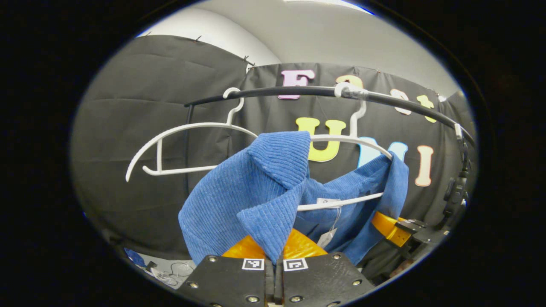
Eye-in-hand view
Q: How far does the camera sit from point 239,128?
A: 33.1 centimetres
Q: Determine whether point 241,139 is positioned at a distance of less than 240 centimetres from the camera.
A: yes
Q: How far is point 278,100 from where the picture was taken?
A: 105.2 centimetres
